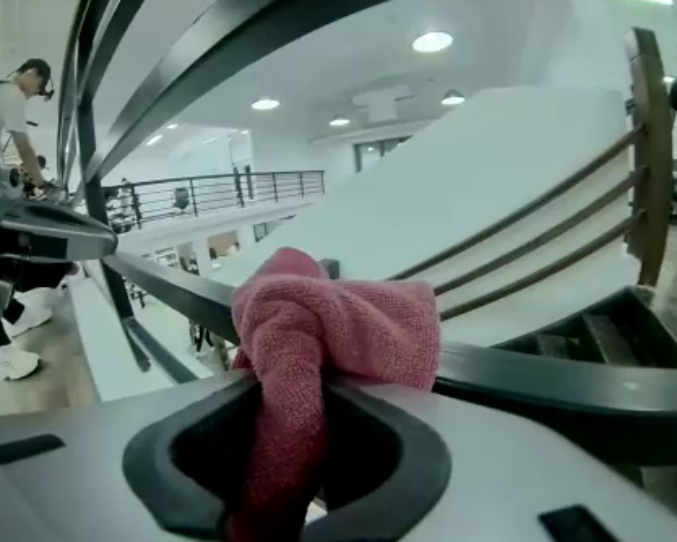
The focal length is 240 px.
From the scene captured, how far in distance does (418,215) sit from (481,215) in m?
0.40

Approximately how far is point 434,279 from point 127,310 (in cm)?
168.9

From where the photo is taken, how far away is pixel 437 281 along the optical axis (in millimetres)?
1685

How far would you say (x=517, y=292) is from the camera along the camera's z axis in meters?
1.42

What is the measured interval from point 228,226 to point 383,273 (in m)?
5.21

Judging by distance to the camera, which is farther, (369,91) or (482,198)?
(369,91)

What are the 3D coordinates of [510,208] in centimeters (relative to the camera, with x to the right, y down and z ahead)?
(101.6, -34.1, 132.6)

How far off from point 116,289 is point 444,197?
1.68m

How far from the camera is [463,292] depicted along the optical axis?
5.243 ft

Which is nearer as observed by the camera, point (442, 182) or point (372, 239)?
point (442, 182)

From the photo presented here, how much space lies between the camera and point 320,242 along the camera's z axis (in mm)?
2114

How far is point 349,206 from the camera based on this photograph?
188.0cm

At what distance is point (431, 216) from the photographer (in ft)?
5.22

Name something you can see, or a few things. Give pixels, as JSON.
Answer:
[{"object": "dark handrail bar", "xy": [620, 388]}, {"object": "wooden post", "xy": [651, 153]}]

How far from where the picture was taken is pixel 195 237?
5.08 metres

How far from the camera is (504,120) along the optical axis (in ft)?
3.89

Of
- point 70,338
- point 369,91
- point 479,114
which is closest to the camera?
point 70,338

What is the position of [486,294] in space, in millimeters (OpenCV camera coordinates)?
(936, 156, 1511)
